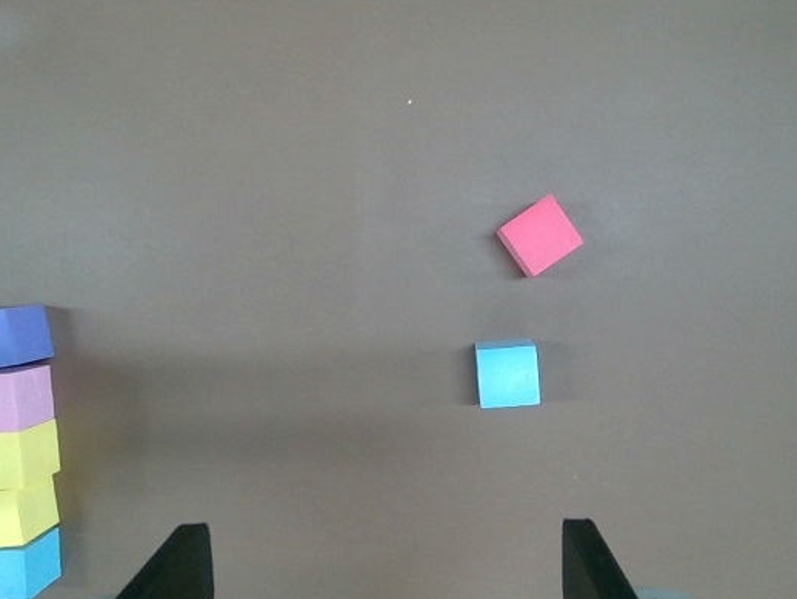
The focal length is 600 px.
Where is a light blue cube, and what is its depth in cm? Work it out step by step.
Location: (506, 362)
Edges: (477, 376), (538, 371)
Size in pixels = √((538 − 477)² + (376 − 371)²) = 61 px
True size ≈ 6.1 cm
Distance = focal length × true size ÷ size in pixels = 600 × 6.1 ÷ 61 = 60.0 cm
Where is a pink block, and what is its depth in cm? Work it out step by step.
Location: (537, 236)
Edges: (513, 255), (566, 219)
Size in pixels = √((566 − 513)² + (255 − 219)²) = 64 px
True size ≈ 6.3 cm
Distance = focal length × true size ÷ size in pixels = 600 × 6.3 ÷ 64 = 59.1 cm
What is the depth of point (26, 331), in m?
0.645
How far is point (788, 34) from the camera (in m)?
0.611
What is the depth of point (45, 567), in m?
0.667
